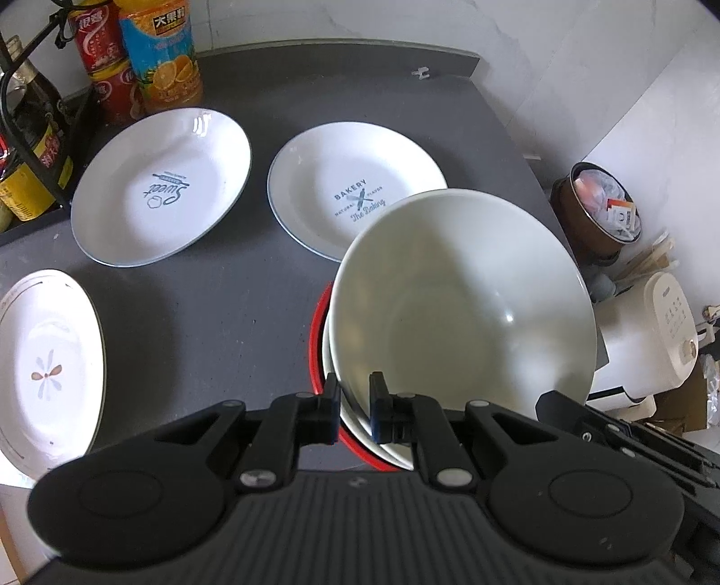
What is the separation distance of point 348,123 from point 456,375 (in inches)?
11.17

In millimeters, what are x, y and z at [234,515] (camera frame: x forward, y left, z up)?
(47, 22, -38)

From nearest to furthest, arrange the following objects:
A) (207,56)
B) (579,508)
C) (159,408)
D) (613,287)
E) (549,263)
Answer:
(579,508), (549,263), (159,408), (207,56), (613,287)

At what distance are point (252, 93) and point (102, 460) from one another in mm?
463

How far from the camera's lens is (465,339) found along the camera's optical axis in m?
0.206

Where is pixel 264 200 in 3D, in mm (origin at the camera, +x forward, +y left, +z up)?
(323, 95, 102)

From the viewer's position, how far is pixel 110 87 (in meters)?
0.264

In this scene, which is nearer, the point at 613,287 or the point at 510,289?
the point at 510,289

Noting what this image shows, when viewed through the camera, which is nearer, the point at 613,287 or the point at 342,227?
the point at 342,227

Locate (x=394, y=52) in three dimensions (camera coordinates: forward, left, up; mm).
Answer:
(406, -57, 378)

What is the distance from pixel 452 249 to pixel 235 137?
0.844 ft

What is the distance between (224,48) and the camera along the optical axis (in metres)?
0.341

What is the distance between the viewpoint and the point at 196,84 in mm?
325

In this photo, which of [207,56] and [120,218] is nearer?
[120,218]

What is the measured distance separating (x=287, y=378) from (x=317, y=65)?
0.432 m

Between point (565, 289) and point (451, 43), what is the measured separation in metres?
0.476

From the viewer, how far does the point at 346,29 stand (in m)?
0.367

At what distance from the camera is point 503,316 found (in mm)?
206

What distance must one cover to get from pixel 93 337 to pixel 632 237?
36.88 inches

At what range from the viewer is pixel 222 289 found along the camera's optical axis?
286mm

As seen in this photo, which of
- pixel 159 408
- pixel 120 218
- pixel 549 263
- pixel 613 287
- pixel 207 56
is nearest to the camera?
pixel 549 263

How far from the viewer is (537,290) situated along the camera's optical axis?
0.626 feet

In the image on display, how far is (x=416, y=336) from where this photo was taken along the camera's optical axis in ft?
0.655
